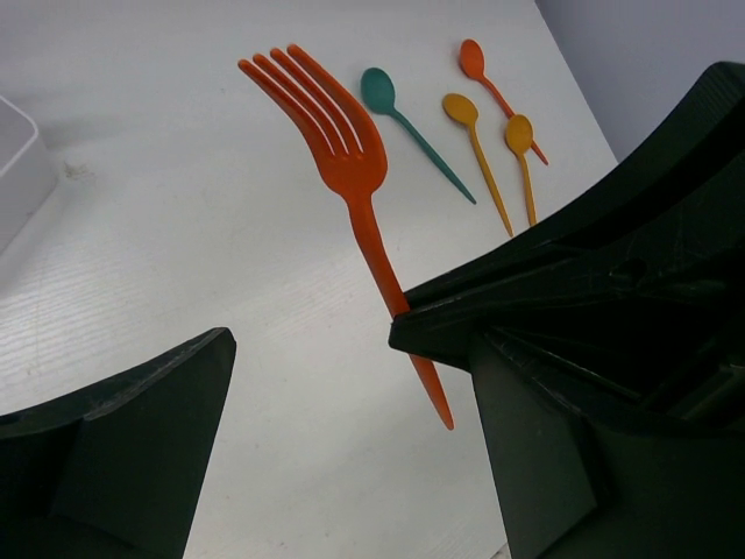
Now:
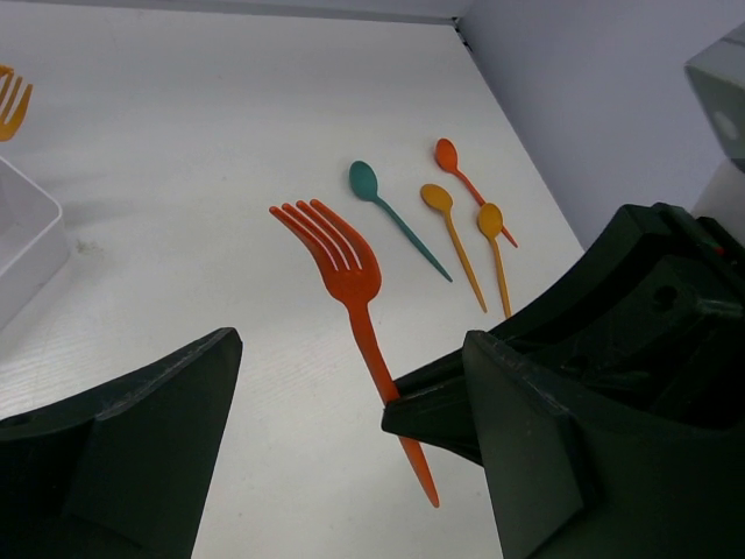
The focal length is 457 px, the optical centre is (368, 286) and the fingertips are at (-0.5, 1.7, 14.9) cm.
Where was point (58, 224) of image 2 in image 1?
[36, 145]
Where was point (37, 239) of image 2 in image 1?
[14, 162]
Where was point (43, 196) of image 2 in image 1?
[15, 112]
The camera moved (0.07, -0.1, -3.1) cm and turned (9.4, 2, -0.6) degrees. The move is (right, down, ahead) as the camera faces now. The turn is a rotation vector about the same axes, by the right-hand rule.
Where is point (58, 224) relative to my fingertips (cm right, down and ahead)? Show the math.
Same point in image 1: (36, 145)
Lens distortion: small
Corrected for the turn = (36, 145) rotated by (-9.4, -2, 0.6) degrees = (25, 218)
Disparity in x = 25 − 58 = -33 px
Pixels from centre = 25 − 368 = -343 px
Depth = (focal length × move right − pixels from centre × move ahead) / disparity = (457 × 0.07 − (-343) × (-3.1)) / (-33) = (31.99 − 1063.3) / (-33) = -1031.31 / (-33) = 31.3 cm
Right of the camera ≈ -21.5 cm
Down from the camera ≈ -4.3 cm
Offset = (right, down, depth) − fingertips = (-21.5, -4.3, 31.3) − (-0.5, 1.7, 14.9) = (-21.0, -6.0, 16.4) cm
Between the fingers? no
